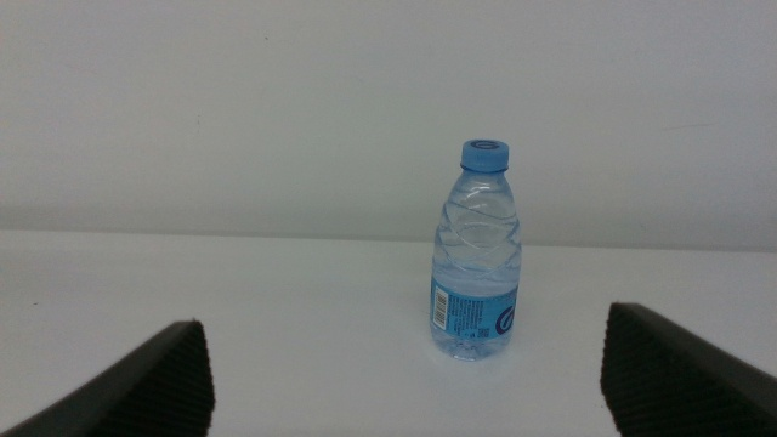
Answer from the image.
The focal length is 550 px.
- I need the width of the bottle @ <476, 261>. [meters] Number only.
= 0.06
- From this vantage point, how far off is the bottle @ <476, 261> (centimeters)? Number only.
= 37
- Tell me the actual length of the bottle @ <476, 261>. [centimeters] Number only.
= 16
